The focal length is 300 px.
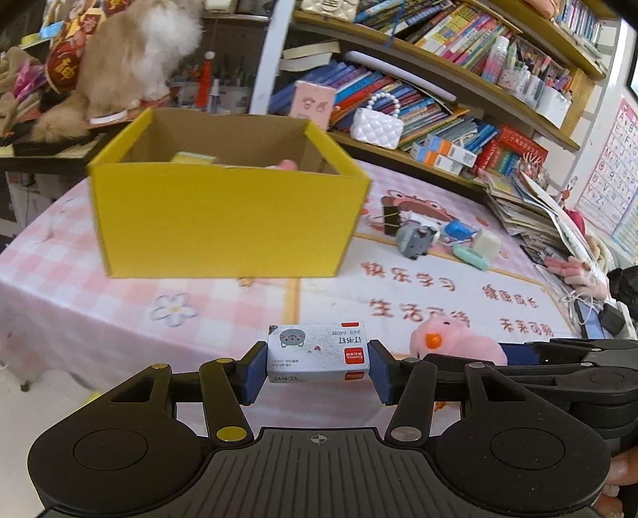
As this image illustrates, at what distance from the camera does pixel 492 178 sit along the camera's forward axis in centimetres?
66.7

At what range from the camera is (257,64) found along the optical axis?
707 millimetres

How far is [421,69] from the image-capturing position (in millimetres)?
610

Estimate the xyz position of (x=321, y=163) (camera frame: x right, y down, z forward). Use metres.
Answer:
(0.001, -0.135, 0.347)

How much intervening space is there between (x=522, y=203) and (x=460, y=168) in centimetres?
21.3

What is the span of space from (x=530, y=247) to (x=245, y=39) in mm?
989

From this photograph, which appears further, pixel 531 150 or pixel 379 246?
pixel 531 150

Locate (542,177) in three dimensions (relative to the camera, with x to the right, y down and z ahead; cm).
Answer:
(71.2, -31.3, 72.6)

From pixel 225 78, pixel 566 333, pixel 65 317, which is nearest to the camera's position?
pixel 65 317

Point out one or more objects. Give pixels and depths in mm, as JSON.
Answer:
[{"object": "small white staple box", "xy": [316, 354], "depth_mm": 135}, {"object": "open yellow cardboard box", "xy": [223, 215], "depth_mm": 230}, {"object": "chick", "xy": [458, 346], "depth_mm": 174}]

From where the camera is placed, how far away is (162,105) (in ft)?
1.752

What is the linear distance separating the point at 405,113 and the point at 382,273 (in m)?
0.557

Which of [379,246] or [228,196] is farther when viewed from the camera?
[379,246]

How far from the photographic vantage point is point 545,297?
1.457 feet

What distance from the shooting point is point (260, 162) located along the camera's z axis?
1.354 feet

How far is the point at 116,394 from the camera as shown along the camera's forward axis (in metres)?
0.068

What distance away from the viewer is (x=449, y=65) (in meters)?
0.534

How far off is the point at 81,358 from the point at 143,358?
0.101 m
